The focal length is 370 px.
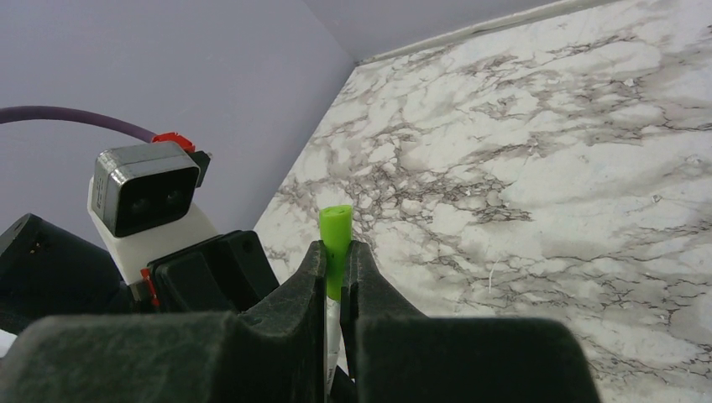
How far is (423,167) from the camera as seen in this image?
52.6 cm

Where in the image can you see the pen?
(332, 327)

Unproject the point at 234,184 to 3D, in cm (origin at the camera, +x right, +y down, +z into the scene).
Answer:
(-26.2, -4.2, 76.8)

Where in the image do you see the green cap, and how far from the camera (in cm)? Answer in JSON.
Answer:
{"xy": [336, 239], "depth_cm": 13.6}

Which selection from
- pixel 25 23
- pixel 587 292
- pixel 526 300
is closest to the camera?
pixel 587 292

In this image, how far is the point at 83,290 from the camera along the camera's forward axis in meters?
0.214

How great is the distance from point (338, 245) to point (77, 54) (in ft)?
2.226

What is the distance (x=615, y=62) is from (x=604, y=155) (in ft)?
0.437

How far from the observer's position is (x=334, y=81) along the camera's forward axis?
2.940 ft

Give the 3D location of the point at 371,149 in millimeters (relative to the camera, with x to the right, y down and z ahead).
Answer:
(22, -94, 636)

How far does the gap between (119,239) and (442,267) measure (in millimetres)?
322

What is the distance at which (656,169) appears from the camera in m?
0.323

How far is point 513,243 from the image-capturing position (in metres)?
0.374

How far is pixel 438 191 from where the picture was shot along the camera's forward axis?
48.0 cm

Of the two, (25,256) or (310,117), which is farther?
(310,117)

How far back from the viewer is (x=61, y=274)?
0.207 m

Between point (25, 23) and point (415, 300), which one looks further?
point (25, 23)

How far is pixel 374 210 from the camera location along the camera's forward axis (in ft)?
1.788

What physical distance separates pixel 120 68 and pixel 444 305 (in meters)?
0.646
